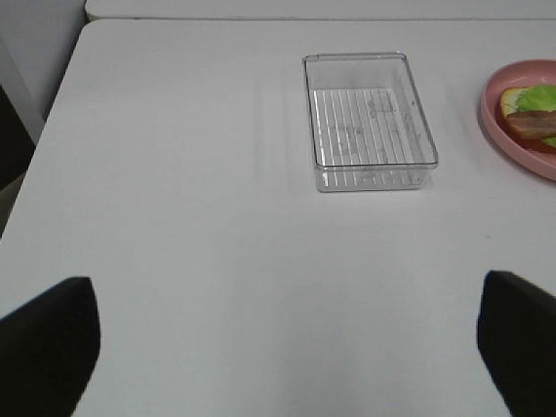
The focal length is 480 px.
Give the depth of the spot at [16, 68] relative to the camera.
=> about 56.9cm
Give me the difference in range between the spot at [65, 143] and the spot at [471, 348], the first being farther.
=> about 14.0cm
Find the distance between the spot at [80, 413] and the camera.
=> about 40.9cm
